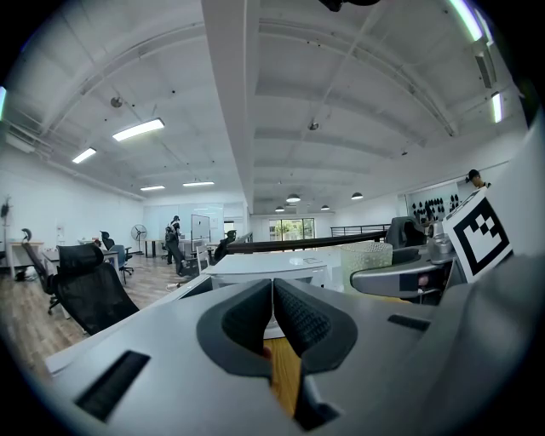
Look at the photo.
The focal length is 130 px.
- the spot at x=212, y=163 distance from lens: 5.1 m
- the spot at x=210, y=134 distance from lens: 3.4 m
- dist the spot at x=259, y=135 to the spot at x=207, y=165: 2.9 m
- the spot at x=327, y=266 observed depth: 0.4 m
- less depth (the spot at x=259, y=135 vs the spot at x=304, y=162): the spot at x=259, y=135
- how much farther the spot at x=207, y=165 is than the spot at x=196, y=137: 1.8 m
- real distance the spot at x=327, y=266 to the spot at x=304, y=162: 5.9 m
